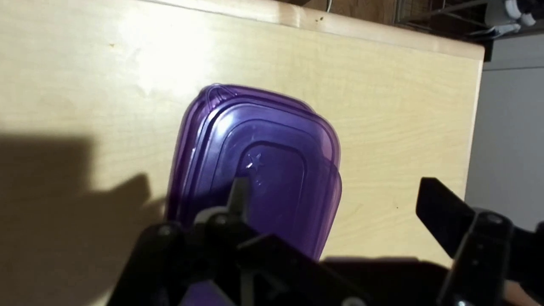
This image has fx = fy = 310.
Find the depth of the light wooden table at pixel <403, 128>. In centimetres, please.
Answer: 43.2 cm
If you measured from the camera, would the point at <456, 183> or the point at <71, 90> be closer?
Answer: The point at <71, 90>
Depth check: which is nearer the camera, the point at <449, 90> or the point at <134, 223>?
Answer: The point at <134, 223>
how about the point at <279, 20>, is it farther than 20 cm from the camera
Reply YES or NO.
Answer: YES
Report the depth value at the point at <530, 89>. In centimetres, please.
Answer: 158.1 cm
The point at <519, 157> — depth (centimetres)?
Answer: 164.0 cm
